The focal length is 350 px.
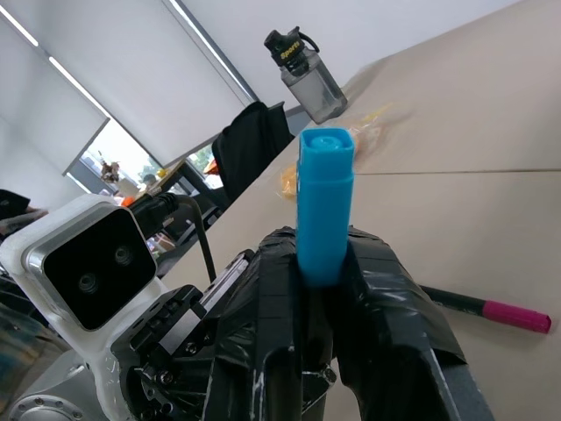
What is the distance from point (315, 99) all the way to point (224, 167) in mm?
506

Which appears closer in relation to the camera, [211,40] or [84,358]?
[84,358]

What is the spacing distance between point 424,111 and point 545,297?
0.327 metres

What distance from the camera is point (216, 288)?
0.526ft

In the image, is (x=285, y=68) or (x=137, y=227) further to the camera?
(x=285, y=68)

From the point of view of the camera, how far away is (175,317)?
0.452ft

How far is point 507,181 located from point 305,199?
0.913 feet

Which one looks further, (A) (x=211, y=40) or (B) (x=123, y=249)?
(A) (x=211, y=40)

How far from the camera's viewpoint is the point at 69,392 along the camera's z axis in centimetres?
17.1

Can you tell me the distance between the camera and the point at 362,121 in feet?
1.586

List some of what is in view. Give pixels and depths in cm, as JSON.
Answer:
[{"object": "pink-capped pen", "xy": [486, 309], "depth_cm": 20.9}, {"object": "blue-capped pen", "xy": [324, 202], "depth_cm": 6.7}]

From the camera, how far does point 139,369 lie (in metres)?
0.128

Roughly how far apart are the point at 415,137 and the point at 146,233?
0.365 m

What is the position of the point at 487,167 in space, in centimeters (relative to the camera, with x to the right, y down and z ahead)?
(18.6, -3.9, 30.5)

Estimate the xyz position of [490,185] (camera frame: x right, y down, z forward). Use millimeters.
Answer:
(178, -21, 287)

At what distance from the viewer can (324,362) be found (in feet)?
0.289

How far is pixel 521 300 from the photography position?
0.203 m

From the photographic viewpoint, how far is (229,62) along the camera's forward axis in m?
1.394
